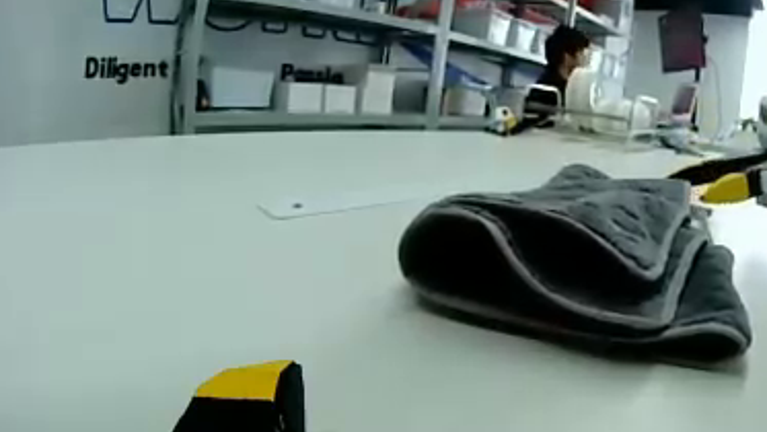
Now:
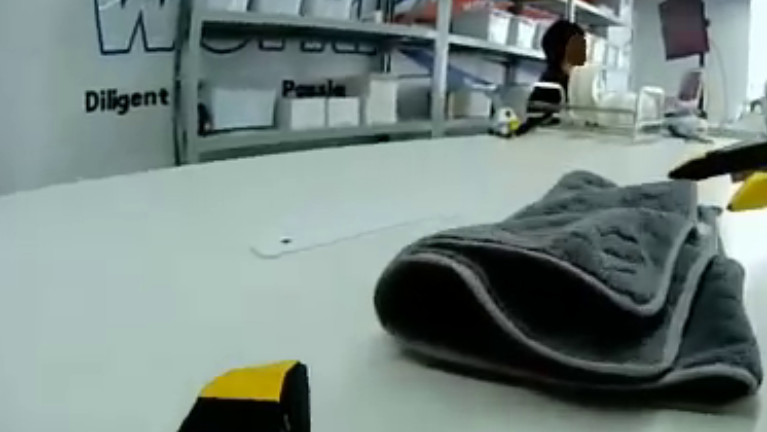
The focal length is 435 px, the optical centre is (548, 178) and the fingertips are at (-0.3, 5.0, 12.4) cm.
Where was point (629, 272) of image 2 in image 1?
[634, 241]
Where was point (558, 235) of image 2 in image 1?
[571, 204]
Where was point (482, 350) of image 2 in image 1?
[500, 302]
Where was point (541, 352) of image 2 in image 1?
[557, 303]
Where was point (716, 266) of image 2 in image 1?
[708, 249]
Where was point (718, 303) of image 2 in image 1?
[710, 277]
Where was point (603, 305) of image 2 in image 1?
[613, 265]
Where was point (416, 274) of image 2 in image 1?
[443, 227]
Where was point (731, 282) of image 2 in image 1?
[720, 262]
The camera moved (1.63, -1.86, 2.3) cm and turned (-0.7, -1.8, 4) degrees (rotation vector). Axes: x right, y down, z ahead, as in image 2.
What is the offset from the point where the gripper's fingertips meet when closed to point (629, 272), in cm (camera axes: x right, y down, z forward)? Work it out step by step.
Same point in image 1: (634, 241)
Lens distortion: small
Corrected for the turn = (634, 241) rotated by (0.7, 1.8, -4) degrees = (652, 229)
Shift in y = 229 - 272 = -43 px
Pixels from centre = 229 - 178 = 51 px
Depth = (focal length * move down - pixels from centre * move ahead) / shift = (435 * (-1.86) - 51 * 2.3) / (-43) = (-809.1 - 117.3) / (-43) = -926.4 / (-43) = 21.5 cm
Right of the camera: about 4.2 cm
Down from the camera: about 4.8 cm
Offset = (right, down, depth) - fingertips = (4.2, 4.8, 21.5) - (-0.3, 5.0, 12.4) = (4.5, -0.2, 9.1) cm
Between the fingers? no
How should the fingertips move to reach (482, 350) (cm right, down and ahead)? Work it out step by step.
Same point in image 1: (500, 302)
Lens distortion: too large to triangulate
Estimated depth: about 19.0 cm
Right of the camera: about -3.1 cm
Down from the camera: about 8.0 cm
Offset = (right, down, depth) - fingertips = (-3.1, 8.0, 19.0) - (-0.3, 5.0, 12.4) = (-2.8, 3.0, 6.6) cm
Between the fingers? no
